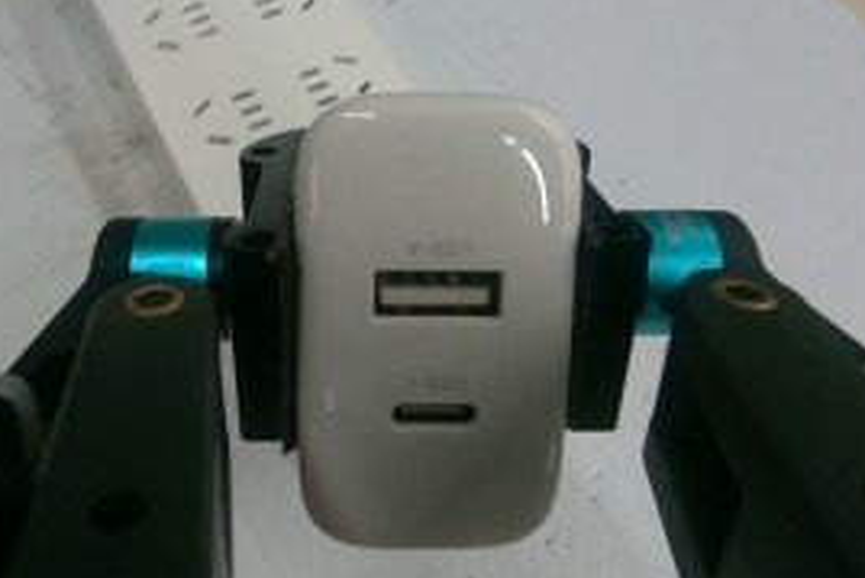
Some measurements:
- The power strip is staying where it is; to get the white plug adapter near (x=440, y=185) there, must it go farther from the camera or closer to it? Answer in JSON.
- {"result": "farther"}
- Please say whether the white plug adapter is narrow enough for gripper fingers that open to 2 centimetres. Answer in JSON.
- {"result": false}
- Horizontal direction for moving the white plug adapter to the power strip? (left/right)
Answer in JSON.
- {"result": "left"}
- In the image, does the white plug adapter appear up or down from the power strip? Answer in JSON.
- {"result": "down"}
